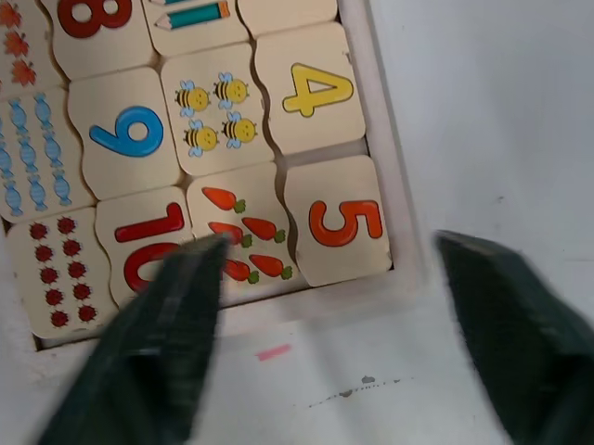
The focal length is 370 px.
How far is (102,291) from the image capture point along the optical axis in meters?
0.111

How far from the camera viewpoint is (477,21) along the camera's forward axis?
4.26 inches

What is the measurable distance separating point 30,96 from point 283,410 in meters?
0.124

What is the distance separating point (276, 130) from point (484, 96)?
2.54 inches

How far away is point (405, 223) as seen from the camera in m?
0.113

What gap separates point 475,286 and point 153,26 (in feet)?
0.365

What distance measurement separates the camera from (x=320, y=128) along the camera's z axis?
10.8cm

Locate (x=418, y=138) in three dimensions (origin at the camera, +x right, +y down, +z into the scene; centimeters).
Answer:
(3.7, -2.5, 11.1)

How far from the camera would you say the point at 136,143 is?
107 millimetres

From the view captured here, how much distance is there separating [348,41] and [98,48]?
7.3cm

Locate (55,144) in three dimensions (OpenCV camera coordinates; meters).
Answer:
(-0.071, -0.023, 0.107)

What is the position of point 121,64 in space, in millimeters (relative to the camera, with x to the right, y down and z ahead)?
(-51, -46, 105)

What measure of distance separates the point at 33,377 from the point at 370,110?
0.447 feet

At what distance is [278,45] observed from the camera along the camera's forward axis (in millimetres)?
106

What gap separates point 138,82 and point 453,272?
0.340ft

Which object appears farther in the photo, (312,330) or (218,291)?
(312,330)

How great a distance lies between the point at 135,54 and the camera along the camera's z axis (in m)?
0.105

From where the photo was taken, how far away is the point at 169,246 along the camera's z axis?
10.9 cm

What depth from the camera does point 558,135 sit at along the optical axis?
0.111 metres

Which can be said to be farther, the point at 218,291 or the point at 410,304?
the point at 410,304
